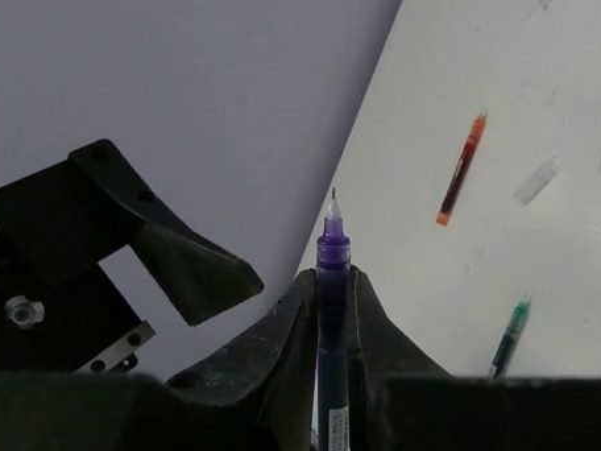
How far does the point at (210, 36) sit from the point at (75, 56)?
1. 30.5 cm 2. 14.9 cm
2. 14.9 cm
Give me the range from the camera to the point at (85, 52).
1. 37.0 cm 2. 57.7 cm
2. 57.7 cm
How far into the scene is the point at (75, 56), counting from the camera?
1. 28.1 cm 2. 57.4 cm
2. 57.4 cm
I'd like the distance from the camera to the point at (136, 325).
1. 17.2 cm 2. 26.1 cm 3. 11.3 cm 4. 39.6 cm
2. 26.1 cm
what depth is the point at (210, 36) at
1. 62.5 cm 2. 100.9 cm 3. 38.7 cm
1. 62.5 cm
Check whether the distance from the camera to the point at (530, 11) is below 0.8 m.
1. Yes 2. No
1. Yes
